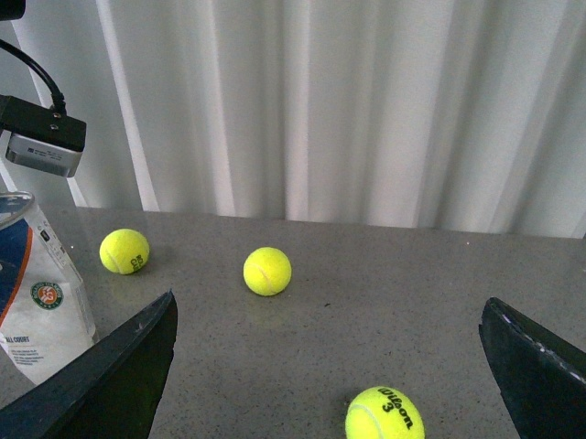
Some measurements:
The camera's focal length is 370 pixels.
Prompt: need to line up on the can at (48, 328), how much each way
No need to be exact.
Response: left 226 millimeters / down 171 millimeters

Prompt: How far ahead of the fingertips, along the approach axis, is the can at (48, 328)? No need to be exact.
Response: 154 millimeters

